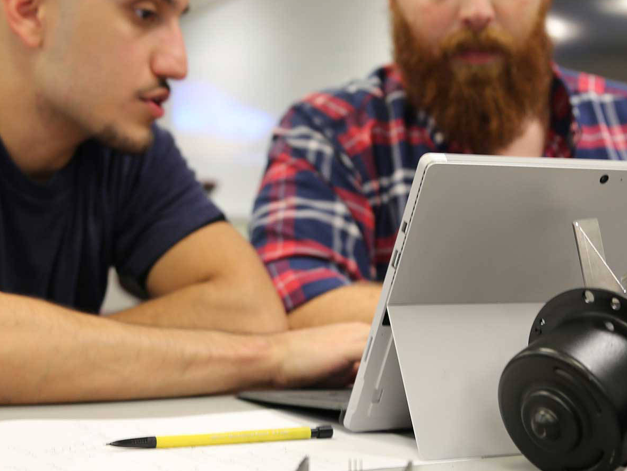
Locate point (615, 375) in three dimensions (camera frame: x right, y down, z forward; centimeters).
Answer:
(19, 9, 51)

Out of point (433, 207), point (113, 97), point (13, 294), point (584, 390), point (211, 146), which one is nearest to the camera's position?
point (584, 390)

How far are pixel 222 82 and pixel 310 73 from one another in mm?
1473

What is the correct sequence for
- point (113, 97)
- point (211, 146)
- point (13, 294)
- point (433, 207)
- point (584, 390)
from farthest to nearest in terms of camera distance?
point (211, 146) > point (113, 97) > point (13, 294) > point (433, 207) > point (584, 390)

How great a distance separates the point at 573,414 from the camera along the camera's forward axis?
1.71 ft

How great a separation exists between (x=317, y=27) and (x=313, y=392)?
370 centimetres

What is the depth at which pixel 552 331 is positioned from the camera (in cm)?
57

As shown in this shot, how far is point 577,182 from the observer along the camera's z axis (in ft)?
2.07

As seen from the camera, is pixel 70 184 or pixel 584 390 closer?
pixel 584 390

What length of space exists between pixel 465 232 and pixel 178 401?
15.6 inches

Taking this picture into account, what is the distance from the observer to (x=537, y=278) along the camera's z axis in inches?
27.1

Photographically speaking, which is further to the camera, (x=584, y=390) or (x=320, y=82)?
(x=320, y=82)

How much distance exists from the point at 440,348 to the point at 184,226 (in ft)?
2.45

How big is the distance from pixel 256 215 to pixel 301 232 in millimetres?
95

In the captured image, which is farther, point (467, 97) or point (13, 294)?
point (467, 97)

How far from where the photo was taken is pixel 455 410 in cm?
64

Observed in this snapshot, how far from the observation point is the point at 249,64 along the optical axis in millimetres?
5312

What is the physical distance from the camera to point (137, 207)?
139 centimetres

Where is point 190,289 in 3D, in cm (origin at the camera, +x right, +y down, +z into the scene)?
(-17, 8, 119)

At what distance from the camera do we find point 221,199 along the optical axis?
579cm

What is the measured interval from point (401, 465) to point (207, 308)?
59cm

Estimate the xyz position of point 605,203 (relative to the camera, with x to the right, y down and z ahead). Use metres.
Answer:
(0.23, -0.03, 0.65)

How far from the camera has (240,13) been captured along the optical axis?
214 inches
